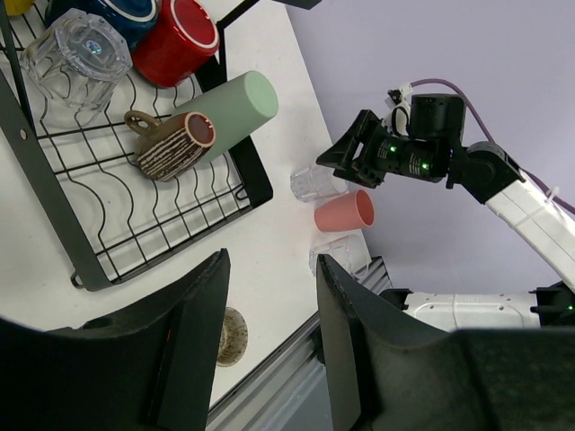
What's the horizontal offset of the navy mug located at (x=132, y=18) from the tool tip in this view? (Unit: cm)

Left: 15.4cm.

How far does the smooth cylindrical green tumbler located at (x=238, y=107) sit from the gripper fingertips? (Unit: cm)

30.7cm.

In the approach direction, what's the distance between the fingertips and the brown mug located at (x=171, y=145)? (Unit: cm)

22.2cm.

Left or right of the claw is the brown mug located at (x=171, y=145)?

Left.

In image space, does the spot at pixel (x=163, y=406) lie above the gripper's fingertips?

No.

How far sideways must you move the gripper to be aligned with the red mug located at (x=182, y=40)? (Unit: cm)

Left: 12.0cm.

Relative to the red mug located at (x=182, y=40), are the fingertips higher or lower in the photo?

Lower.

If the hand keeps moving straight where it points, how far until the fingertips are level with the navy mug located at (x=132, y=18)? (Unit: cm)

29.8cm.

